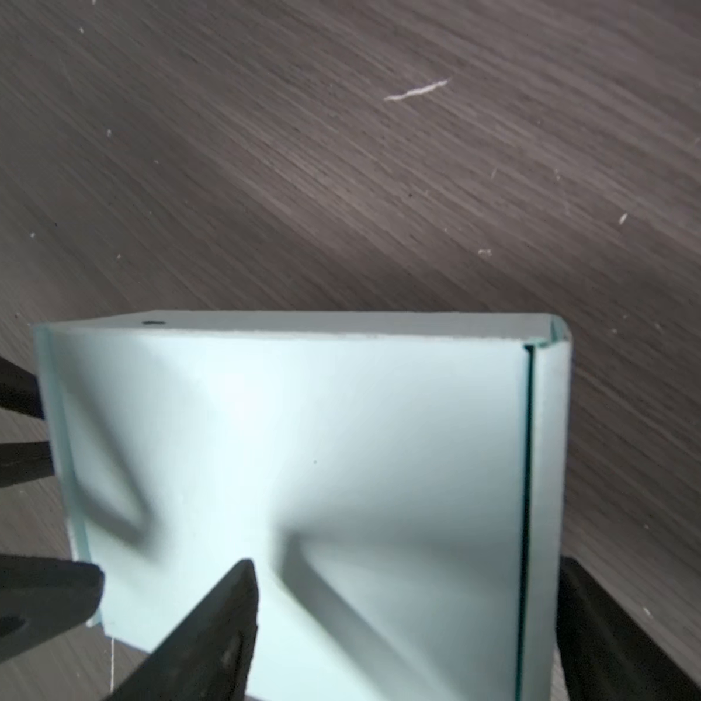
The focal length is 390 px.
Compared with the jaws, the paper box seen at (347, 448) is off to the left.
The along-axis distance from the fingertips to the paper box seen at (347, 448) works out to 9 mm.
